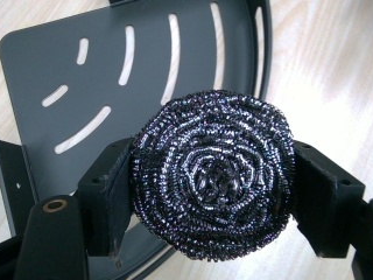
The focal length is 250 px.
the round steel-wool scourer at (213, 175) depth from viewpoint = 3.2 inches.
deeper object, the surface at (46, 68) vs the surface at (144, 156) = The surface at (46, 68).
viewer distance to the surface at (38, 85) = 8.3 inches.
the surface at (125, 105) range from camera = 8.4 inches.
